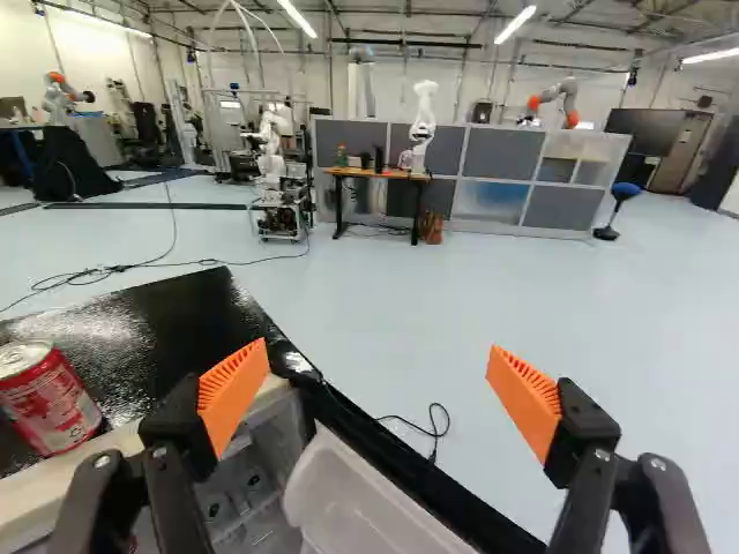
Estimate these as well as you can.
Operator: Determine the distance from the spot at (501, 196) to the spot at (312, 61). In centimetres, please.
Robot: 628.1 cm.
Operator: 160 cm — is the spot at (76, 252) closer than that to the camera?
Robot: No.
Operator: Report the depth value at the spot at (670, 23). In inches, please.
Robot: 220.3 in.
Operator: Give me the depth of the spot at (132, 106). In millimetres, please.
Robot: 5918 mm.
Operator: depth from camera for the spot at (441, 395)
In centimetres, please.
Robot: 134.3 cm.
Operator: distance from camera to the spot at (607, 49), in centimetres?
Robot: 603.9 cm.
